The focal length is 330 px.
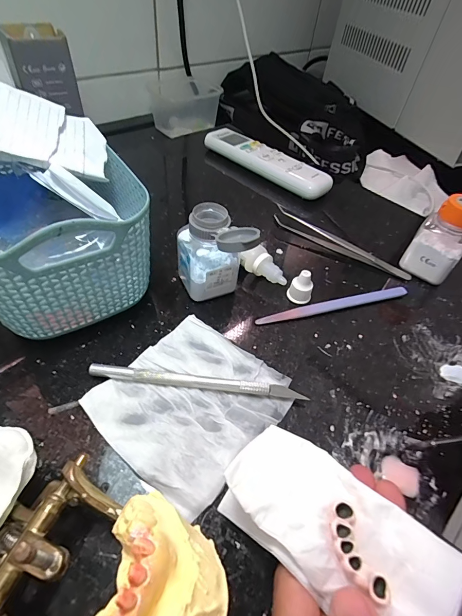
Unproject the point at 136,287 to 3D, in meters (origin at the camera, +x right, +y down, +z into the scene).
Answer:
(-0.068, -0.015, 0.237)

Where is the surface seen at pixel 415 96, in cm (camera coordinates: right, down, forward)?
(37.2, -42.6, 66.5)

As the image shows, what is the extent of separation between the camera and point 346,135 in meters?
0.500

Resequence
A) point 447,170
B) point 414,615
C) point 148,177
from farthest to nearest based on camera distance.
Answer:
point 447,170
point 148,177
point 414,615

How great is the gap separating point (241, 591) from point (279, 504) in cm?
4.6

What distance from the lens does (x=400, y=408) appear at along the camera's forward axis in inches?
8.70

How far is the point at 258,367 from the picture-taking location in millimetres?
231

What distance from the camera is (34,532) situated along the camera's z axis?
135 millimetres

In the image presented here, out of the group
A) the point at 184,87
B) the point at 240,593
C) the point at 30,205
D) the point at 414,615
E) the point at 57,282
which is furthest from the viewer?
the point at 184,87

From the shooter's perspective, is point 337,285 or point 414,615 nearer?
point 414,615

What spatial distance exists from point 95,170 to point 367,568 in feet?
0.882

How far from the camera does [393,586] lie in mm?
130

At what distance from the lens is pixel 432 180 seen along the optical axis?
469 millimetres

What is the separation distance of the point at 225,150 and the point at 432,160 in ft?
0.985

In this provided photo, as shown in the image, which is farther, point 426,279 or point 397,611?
point 426,279

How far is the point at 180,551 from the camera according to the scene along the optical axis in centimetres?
10.8

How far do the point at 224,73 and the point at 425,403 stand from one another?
0.624 m

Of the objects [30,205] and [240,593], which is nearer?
[240,593]

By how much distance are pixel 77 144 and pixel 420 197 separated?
0.429m

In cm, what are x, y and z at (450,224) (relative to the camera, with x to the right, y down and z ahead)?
(18.1, -6.8, 27.2)

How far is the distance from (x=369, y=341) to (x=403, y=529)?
14.2 cm

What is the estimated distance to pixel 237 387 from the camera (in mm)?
214

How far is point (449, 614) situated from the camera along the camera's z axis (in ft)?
0.380
